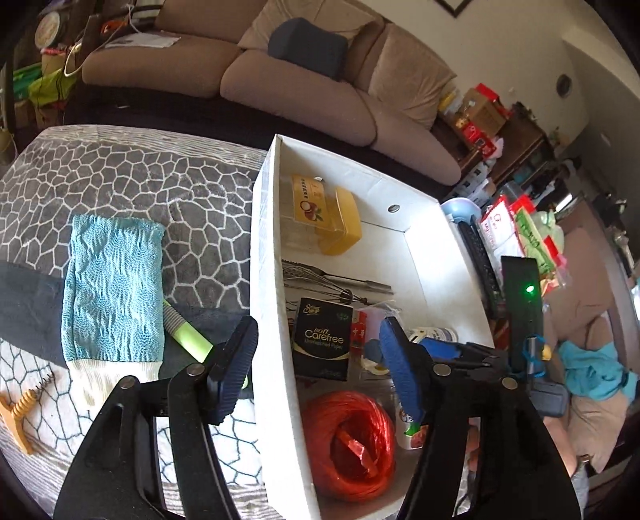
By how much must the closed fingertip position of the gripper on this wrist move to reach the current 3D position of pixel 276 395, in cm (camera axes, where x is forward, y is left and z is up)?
(1.3, 2.8, -5.6)

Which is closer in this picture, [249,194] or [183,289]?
[183,289]

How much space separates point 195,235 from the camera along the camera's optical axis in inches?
10.66

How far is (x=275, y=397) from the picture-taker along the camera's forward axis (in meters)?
0.14

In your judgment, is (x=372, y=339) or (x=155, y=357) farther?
(x=372, y=339)

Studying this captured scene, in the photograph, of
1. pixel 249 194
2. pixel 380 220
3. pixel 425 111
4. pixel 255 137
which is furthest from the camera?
pixel 425 111

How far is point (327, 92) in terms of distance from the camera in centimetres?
80.9

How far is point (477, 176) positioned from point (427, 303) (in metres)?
1.75

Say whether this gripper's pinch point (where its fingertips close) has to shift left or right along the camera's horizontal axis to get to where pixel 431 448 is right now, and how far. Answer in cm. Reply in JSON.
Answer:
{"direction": "right", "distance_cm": 2.9}

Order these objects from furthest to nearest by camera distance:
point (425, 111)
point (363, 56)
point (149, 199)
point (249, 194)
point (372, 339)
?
point (425, 111)
point (363, 56)
point (249, 194)
point (149, 199)
point (372, 339)

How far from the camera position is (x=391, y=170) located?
1.06m

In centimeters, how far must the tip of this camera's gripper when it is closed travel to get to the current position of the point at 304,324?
8.2

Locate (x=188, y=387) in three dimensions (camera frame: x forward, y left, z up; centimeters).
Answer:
(6.5, 4.3, -4.3)

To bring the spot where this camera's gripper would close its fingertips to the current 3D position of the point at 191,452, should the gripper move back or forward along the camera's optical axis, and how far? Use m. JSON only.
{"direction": "back", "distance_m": 0.089}

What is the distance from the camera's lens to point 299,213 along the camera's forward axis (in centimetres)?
27.6

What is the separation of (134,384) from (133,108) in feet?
3.24

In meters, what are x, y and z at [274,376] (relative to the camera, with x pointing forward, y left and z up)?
(0.151, 0.030, -0.080)

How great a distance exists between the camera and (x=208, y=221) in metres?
0.29

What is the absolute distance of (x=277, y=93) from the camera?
27.61 inches

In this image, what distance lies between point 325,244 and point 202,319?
0.603 ft

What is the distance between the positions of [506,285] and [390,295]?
0.24 meters

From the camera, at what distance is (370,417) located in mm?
163

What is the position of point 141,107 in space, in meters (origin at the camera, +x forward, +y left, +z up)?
(0.588, 0.630, 0.537)

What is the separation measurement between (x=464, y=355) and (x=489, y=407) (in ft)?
0.54

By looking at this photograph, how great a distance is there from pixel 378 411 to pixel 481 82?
231.0cm

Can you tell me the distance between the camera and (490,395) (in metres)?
0.06

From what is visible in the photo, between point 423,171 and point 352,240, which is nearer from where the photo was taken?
point 352,240
